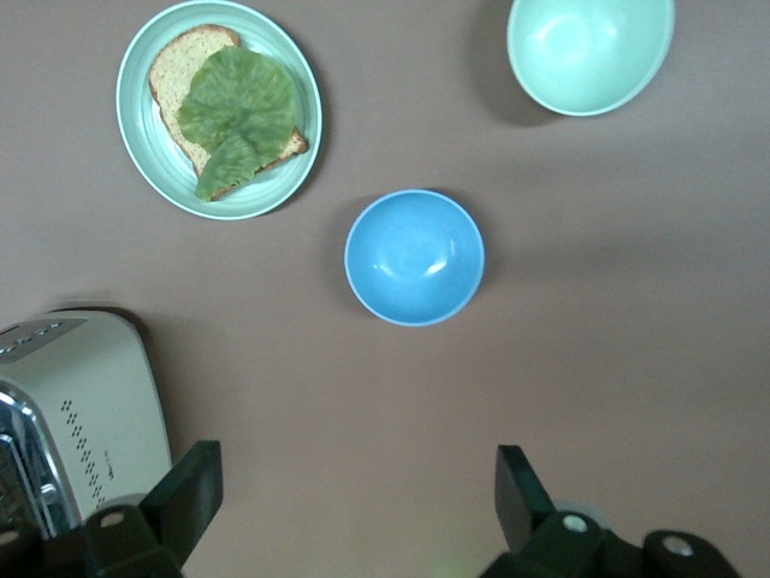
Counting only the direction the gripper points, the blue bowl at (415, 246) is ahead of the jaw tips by 0.338 m.
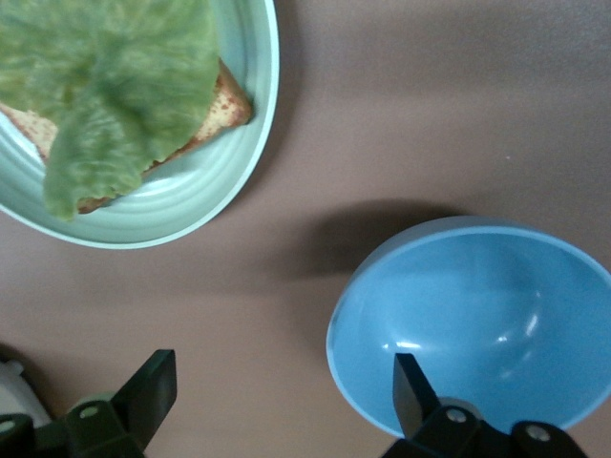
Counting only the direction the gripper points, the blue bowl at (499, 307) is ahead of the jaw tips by 0.053 m.
